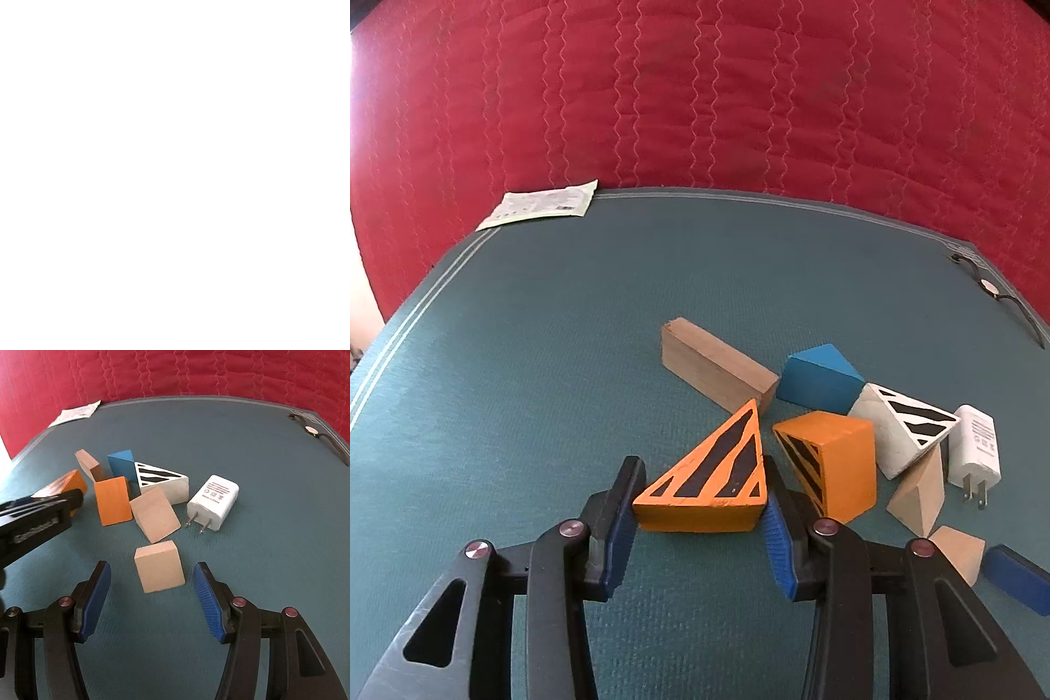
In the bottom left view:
A gripper closing on the white phone charger at (214, 502) needs an opening of about 1.2 in.
The white phone charger at (214, 502) lies at roughly 5.6 in from the camera.
